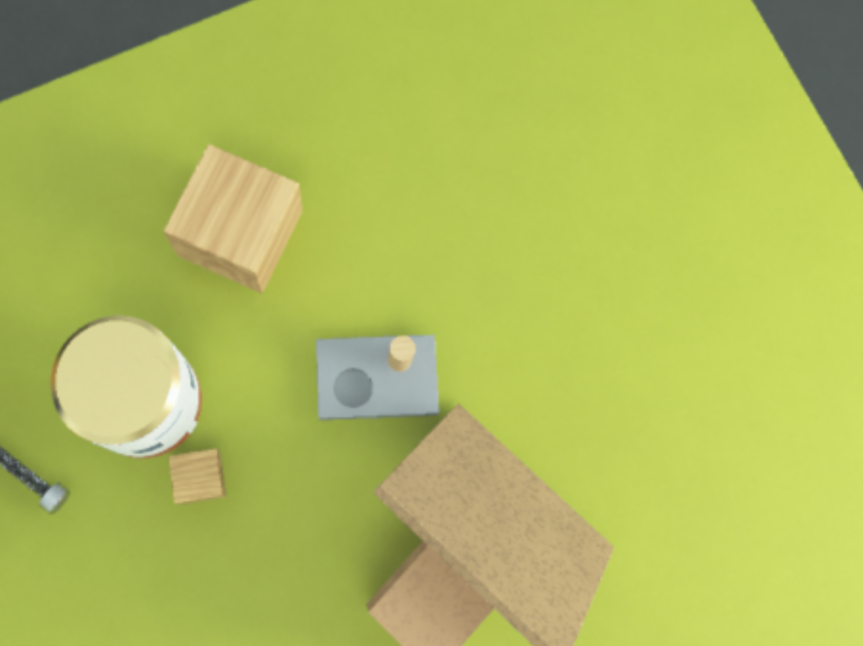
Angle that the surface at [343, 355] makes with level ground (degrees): 0
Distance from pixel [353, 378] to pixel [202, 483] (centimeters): 12
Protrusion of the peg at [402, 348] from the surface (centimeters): 5
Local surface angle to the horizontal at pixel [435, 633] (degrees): 0
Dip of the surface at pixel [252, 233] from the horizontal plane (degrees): 0
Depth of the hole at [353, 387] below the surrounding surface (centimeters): 1
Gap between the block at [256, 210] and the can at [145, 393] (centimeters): 6
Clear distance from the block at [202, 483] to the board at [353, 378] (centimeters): 7
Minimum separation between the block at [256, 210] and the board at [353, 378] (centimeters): 5
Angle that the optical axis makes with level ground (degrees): 78
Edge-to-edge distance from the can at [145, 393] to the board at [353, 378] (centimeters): 8
